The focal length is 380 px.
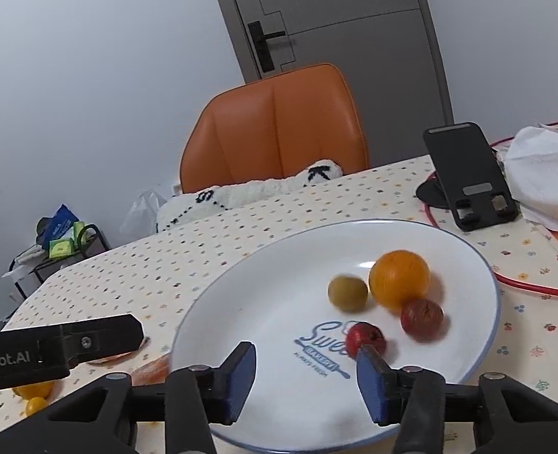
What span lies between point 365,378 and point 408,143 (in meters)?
1.781

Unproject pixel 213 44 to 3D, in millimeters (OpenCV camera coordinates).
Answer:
(-302, -829, 1563)

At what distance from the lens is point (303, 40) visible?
1.542 metres

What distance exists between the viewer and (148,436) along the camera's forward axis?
217 mm

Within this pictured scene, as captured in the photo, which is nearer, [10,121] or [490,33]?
[490,33]

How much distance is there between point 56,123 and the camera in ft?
5.574

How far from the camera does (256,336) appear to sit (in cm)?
27.3

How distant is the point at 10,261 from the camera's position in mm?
2047

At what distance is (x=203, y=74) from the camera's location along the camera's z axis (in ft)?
5.318

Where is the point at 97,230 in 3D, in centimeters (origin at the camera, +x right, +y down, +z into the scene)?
(-98.8, 0.4, 190.9)

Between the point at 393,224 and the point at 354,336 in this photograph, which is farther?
the point at 393,224

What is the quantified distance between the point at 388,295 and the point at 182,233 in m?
0.382

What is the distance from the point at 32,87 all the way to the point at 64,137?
1.154 ft

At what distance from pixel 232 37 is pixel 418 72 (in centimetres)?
85.3

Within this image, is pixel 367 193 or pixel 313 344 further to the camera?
pixel 367 193

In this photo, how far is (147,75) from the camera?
161.7 centimetres

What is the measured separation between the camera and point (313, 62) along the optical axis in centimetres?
158.2

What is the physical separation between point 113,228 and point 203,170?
128.4 cm

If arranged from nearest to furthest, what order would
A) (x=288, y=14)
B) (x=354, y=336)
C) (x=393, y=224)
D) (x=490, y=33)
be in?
(x=354, y=336)
(x=393, y=224)
(x=490, y=33)
(x=288, y=14)

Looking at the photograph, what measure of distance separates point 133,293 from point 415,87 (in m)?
1.604

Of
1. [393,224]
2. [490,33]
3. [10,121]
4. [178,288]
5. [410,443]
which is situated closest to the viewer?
[410,443]

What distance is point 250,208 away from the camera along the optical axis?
1.777 ft

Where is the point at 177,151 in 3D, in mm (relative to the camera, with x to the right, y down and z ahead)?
(-493, -367, 1778)
